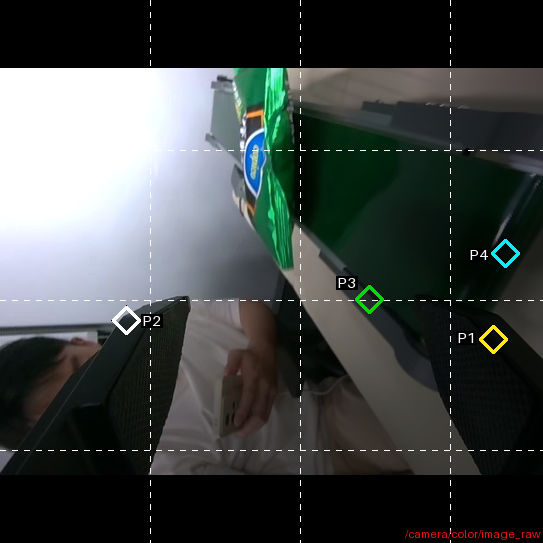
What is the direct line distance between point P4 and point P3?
6.7cm.

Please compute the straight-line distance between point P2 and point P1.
8.0cm.

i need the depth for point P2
7.7cm.

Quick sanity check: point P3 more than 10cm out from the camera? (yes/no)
Yes.

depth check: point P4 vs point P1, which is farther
Point P4.

